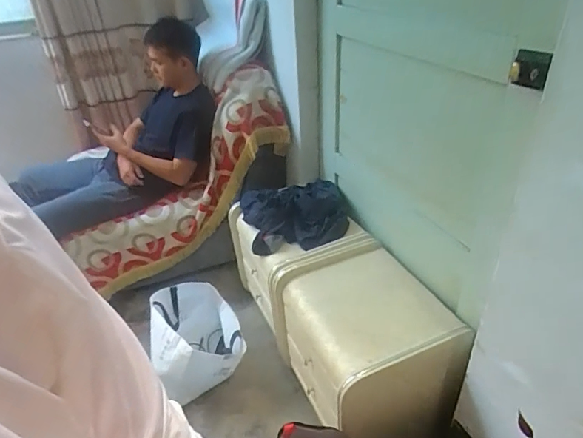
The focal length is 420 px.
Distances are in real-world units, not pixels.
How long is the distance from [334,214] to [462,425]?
2.387ft

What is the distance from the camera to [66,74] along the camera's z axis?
192.9 centimetres

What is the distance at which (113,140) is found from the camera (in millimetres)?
1681

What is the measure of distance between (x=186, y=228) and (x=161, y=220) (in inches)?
4.27

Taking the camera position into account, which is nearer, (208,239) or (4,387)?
(4,387)

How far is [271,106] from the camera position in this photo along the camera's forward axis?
165.1cm

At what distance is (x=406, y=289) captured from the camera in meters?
1.24

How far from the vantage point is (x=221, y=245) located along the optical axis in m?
1.92

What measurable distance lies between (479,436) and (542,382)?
276 millimetres

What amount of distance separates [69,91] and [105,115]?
0.621 feet

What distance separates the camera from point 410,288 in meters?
1.25

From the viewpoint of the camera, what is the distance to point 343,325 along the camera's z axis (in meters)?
1.18

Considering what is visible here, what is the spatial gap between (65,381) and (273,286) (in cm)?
119.5

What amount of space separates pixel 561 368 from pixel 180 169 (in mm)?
1441

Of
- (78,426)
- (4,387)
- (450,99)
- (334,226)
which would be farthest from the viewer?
(334,226)

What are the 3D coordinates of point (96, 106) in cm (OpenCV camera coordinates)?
(-95.4, -54.8, 204.4)

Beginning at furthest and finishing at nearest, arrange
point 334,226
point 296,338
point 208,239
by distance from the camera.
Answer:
point 208,239 → point 334,226 → point 296,338

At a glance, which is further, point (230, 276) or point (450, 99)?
point (230, 276)

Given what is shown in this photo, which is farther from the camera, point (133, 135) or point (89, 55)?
point (89, 55)

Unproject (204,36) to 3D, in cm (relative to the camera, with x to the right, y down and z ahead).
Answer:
(-32.6, -68.4, 156.8)

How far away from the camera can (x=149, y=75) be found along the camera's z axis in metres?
2.06

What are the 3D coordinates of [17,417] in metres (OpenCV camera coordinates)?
(-0.096, 0.070, 0.146)

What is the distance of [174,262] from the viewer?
6.440ft
